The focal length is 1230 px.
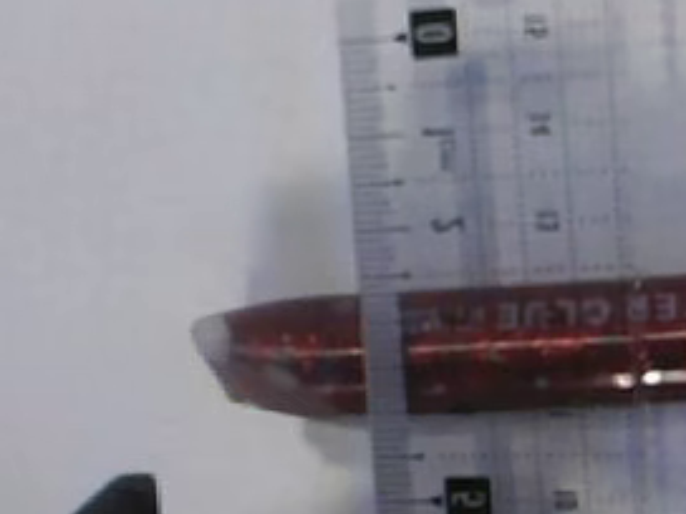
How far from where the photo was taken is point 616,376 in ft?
0.43

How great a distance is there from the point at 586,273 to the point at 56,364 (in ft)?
0.23

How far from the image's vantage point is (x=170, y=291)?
15.8 centimetres

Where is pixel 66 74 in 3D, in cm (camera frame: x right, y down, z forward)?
(-3.4, -2.3, 15.8)

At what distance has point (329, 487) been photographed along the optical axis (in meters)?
0.16

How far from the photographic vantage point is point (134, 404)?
0.530 feet

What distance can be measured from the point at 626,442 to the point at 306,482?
4.1cm

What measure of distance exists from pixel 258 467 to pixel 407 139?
0.05 m

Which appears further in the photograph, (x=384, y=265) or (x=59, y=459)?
(x=59, y=459)

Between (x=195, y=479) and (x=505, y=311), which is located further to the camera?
(x=195, y=479)

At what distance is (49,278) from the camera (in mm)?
162

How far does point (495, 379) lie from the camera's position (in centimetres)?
13.5

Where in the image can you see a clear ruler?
(523, 167)

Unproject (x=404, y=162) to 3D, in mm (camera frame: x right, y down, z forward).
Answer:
(7, -10, 135)

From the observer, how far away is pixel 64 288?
162mm

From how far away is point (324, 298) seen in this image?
0.14 meters

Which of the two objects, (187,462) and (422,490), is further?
(187,462)

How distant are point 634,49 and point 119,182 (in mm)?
65
